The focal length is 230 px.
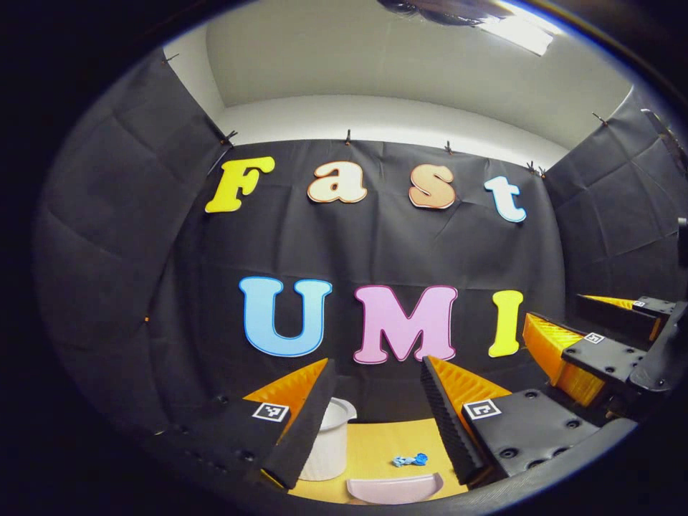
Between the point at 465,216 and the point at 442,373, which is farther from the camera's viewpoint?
the point at 465,216

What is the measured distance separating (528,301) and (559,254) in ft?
1.124

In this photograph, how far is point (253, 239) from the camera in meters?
0.729

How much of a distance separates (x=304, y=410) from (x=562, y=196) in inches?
51.20

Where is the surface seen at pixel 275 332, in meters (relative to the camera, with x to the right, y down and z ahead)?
(-0.216, 0.258, 0.650)

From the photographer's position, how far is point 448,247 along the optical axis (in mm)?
715

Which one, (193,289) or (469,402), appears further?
(193,289)

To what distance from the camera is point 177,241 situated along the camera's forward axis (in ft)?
2.164

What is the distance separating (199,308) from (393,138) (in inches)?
44.30

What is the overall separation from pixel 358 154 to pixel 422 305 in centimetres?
69.0

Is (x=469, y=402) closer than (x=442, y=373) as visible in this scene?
Yes

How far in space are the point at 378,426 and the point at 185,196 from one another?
1.151m

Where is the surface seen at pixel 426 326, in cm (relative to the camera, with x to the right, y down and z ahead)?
(24.9, 24.2, 64.6)

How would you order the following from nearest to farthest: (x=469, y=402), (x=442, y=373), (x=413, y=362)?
(x=469, y=402)
(x=442, y=373)
(x=413, y=362)

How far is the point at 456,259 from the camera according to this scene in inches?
27.67

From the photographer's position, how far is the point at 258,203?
0.764 meters

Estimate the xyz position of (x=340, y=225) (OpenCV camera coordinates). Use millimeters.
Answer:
(-14, -120, 740)

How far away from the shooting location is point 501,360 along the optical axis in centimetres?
60.6

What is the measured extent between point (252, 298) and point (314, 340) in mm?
246

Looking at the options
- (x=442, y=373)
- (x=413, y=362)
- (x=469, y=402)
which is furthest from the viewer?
(x=413, y=362)

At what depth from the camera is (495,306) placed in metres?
0.659

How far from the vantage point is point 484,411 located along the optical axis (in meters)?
0.054

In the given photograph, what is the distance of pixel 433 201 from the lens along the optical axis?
76.6 centimetres
